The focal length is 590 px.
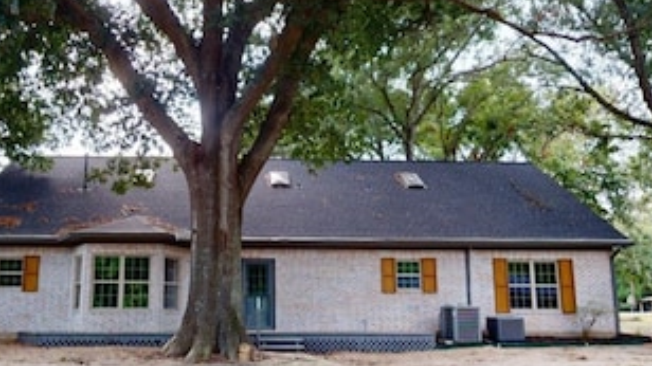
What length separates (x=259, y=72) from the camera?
34.9 ft

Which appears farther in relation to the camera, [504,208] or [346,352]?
[504,208]

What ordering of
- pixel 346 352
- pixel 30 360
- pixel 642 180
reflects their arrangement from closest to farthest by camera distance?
pixel 30 360, pixel 346 352, pixel 642 180

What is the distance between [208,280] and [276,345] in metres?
3.84

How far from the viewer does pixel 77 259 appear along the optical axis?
13.3 metres

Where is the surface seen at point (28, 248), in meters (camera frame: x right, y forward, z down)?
(-7.28, 13.28, 1.60)

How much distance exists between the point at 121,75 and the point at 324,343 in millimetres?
7550

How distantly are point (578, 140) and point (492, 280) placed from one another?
13648 millimetres

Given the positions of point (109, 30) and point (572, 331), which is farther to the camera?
point (572, 331)

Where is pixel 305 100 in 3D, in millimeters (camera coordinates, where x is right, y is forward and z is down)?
(-492, 12485, -1688)

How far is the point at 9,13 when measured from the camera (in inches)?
261

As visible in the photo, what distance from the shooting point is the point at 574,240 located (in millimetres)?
16099

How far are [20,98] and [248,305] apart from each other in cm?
719

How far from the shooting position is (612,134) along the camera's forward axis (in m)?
21.0

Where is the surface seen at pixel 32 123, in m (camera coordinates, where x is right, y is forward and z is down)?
(-6.20, 11.60, -1.28)

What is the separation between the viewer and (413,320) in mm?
15097

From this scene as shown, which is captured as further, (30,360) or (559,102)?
(559,102)

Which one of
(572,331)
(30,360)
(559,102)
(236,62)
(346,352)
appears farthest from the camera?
(559,102)

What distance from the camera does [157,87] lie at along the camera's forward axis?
37.0 ft

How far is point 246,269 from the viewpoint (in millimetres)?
14635

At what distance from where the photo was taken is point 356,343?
13.9 meters

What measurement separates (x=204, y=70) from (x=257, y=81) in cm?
117

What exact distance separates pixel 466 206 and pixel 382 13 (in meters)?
7.03
